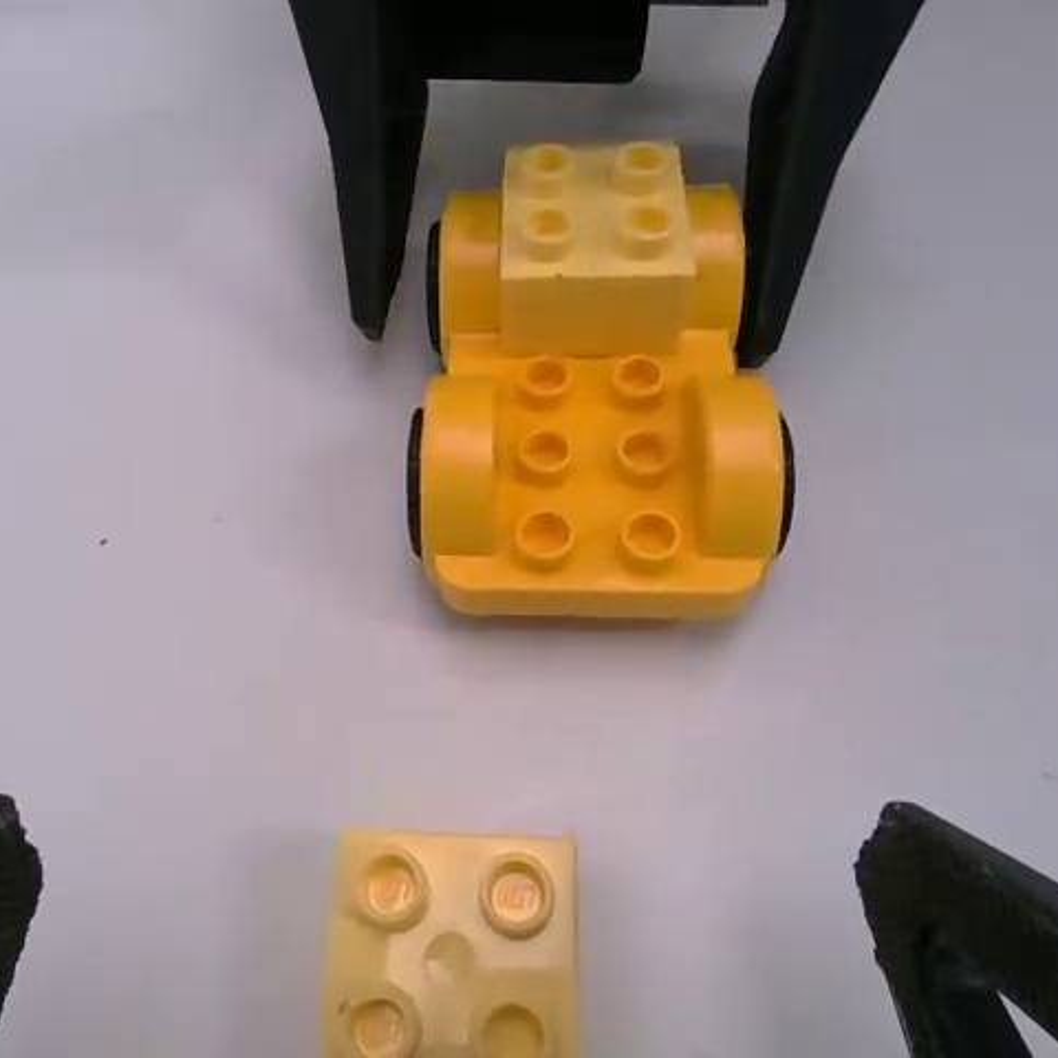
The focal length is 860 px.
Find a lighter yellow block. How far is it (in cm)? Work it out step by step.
Position in the image: (452, 931)
Edges: (329, 944), (576, 944)
Size in pixels = 576 - 329 = 247 px
Physical size ≈ 3.1 cm
Depth = focal length · physical size / size in pixels = 860 · 3.1 / 247 = 10.8 cm
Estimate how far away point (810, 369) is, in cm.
17.4
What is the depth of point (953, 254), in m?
0.187
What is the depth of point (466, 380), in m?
0.141
